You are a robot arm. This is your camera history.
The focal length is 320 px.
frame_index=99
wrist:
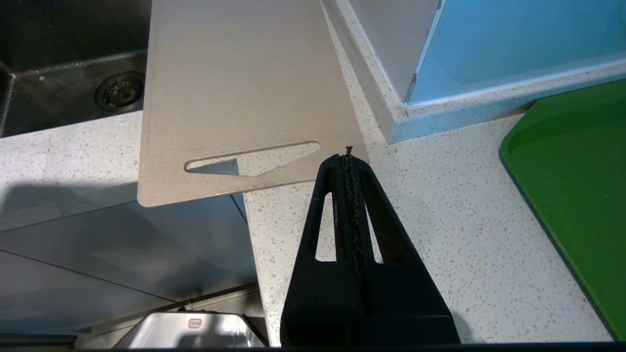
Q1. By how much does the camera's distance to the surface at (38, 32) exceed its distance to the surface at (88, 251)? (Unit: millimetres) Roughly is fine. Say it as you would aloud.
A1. one hundred ninety-one millimetres

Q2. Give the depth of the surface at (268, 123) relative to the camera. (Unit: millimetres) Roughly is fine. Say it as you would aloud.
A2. three hundred seventy-two millimetres

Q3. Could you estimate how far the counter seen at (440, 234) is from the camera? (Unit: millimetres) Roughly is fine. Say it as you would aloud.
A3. three hundred fifteen millimetres

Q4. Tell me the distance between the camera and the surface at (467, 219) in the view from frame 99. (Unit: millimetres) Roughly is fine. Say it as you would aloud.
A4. three hundred twenty-three millimetres

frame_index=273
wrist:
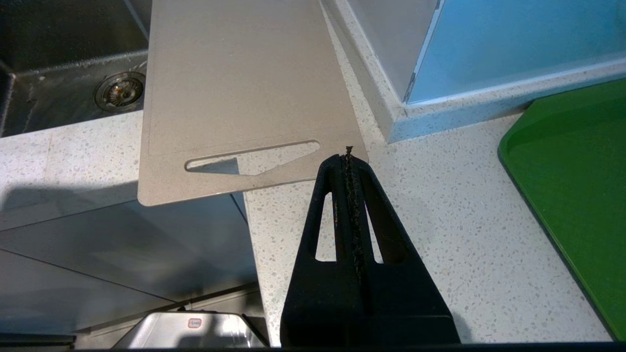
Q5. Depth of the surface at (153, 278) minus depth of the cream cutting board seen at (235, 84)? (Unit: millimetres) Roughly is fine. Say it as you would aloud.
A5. two hundred sixty-two millimetres

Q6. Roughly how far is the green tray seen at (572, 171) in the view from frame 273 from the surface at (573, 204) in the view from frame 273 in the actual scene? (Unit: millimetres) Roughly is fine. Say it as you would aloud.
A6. forty-three millimetres

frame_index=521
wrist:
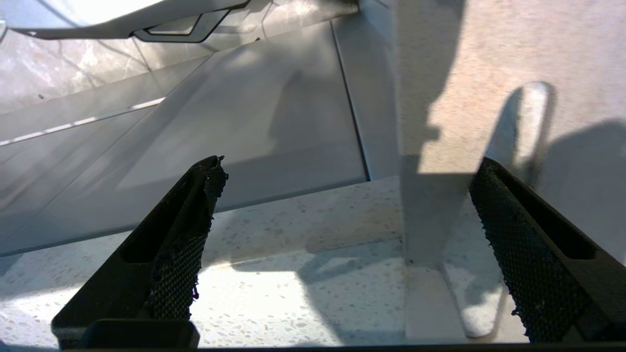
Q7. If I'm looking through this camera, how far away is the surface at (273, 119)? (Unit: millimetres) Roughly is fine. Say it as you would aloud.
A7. three hundred thirty-six millimetres

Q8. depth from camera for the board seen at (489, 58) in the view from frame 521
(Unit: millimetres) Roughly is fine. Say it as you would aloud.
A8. eighty-seven millimetres

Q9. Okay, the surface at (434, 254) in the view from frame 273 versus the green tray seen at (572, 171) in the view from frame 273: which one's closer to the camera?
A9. the surface at (434, 254) in the view from frame 273

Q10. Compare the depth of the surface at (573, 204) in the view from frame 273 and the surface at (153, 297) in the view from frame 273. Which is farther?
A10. the surface at (153, 297) in the view from frame 273

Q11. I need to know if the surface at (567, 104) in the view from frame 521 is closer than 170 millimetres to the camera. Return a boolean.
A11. true

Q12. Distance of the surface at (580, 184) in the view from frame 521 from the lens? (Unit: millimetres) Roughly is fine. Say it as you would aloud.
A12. one hundred ten millimetres

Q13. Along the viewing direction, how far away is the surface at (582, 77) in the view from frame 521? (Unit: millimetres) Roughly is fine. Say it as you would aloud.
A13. eighty-nine millimetres

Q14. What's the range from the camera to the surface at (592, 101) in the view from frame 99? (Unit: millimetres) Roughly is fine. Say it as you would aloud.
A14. three hundred sixty-one millimetres

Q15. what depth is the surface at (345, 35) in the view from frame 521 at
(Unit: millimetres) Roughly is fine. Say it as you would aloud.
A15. five hundred eighty-three millimetres

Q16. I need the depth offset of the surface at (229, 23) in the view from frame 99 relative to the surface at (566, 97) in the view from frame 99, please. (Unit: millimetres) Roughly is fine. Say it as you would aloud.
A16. eighty-nine millimetres

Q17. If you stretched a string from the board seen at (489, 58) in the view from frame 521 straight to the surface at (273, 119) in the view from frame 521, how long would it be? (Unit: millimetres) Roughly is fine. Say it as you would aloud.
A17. two hundred sixty-seven millimetres

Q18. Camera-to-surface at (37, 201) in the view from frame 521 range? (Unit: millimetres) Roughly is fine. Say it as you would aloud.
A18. three hundred twenty millimetres

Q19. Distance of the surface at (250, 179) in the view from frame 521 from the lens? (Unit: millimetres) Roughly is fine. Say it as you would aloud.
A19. two hundred forty-four millimetres

